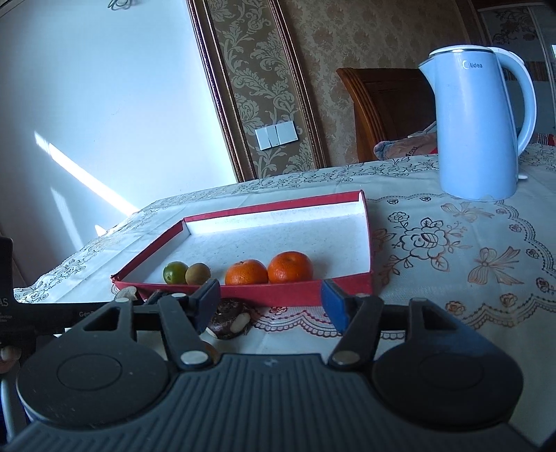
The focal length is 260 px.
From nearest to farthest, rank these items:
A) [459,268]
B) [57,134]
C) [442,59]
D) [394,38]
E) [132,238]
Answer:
[459,268] → [442,59] → [132,238] → [57,134] → [394,38]

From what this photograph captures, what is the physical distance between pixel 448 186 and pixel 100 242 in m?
0.824

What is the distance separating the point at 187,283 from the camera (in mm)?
289

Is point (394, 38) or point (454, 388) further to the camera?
point (394, 38)

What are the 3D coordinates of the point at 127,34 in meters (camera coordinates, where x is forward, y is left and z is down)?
(0.769, 0.608, -0.795)

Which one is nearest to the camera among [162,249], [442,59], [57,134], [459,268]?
[459,268]

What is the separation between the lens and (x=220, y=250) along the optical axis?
1.242 feet

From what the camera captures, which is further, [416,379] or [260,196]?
[260,196]

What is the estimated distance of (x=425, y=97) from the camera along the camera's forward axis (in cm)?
125.4

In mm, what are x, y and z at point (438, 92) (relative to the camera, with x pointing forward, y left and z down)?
(303, -263, -199)

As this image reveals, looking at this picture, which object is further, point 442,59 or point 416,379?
point 442,59

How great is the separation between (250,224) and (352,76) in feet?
3.557

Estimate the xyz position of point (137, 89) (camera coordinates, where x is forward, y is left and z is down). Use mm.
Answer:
(866, 541, -539)

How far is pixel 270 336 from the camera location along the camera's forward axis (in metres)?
0.202

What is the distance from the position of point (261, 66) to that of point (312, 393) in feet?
3.739

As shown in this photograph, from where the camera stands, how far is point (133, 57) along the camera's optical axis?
81.7 cm

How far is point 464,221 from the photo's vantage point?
25.7 centimetres

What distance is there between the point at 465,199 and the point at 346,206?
19.5 cm

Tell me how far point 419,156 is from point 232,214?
0.483 metres

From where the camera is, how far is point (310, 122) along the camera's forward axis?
109.2cm

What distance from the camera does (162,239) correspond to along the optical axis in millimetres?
411

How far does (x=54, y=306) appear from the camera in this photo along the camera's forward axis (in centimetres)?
13.9

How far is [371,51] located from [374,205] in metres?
1.299
